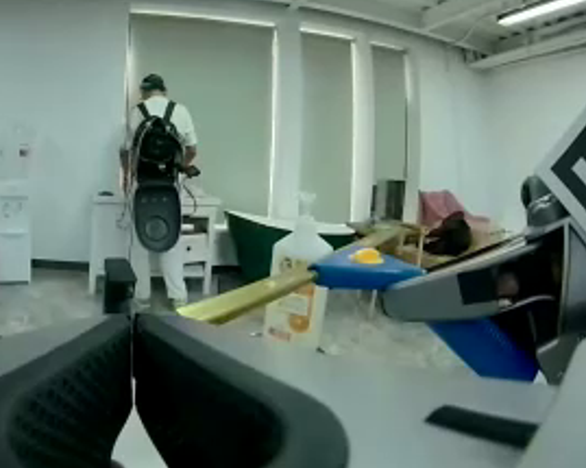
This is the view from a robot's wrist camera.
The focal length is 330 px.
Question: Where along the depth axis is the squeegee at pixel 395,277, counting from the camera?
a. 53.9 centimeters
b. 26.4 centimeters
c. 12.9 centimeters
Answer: b

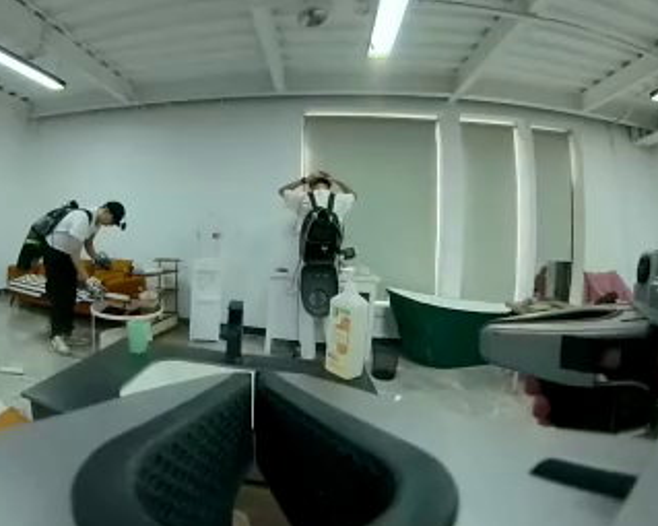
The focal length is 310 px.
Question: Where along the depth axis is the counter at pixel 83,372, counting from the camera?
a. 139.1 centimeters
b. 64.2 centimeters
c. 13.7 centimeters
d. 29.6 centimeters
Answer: b

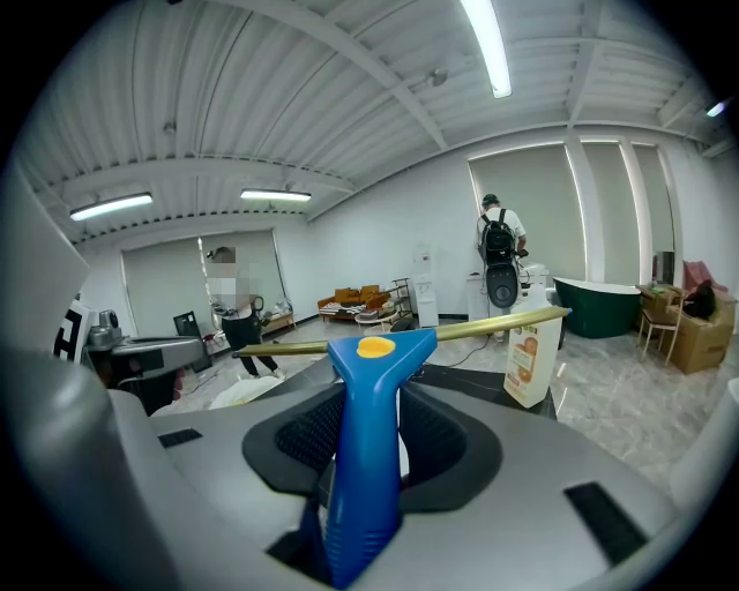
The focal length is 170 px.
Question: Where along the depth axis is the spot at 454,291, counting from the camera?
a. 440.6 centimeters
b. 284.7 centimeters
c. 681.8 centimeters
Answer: b

